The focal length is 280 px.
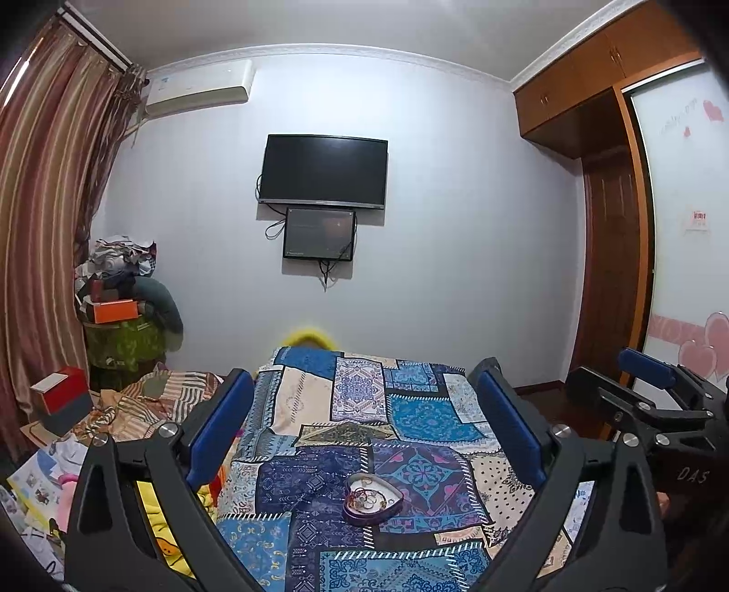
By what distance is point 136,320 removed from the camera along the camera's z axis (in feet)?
3.89

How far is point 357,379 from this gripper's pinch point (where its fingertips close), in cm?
84.1

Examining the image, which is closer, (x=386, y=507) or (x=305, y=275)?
(x=386, y=507)

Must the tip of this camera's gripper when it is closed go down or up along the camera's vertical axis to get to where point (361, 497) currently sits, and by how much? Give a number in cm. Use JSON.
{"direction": "down", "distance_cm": 30.2}

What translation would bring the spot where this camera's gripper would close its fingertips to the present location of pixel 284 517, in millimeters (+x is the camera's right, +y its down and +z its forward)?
(-128, 317, 189)

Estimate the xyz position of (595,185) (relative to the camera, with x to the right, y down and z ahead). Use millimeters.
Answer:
(1875, -879, 1577)

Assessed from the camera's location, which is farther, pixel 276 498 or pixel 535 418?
pixel 276 498

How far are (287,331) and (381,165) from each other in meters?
1.15

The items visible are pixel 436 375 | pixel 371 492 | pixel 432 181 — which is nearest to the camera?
pixel 371 492

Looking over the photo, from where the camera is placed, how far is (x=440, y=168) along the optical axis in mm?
1649

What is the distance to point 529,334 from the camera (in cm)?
187.6

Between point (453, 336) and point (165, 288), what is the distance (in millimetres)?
1874

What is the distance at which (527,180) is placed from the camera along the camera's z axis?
173.4 centimetres

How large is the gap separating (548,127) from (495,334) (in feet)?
5.21

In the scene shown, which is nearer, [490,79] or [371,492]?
[371,492]

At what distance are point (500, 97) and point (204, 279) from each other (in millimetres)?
2548

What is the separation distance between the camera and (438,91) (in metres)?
1.58

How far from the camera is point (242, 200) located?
152.9 cm

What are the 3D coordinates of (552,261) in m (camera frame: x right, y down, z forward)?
(1.463, -0.248, 1.830)

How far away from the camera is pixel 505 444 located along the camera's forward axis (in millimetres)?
103

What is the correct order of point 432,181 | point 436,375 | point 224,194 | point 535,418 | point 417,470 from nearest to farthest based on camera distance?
point 535,418 → point 417,470 → point 436,375 → point 224,194 → point 432,181

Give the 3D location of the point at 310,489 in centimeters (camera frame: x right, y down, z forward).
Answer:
(-9.2, 33.0, 37.9)

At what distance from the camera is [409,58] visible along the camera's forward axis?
4.979 feet

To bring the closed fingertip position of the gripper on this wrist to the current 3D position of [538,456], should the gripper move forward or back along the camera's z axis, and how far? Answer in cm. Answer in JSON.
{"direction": "back", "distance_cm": 5.1}

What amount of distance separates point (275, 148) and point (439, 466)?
169.9 centimetres

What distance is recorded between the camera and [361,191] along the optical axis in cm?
154.5

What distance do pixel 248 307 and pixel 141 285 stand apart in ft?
2.28
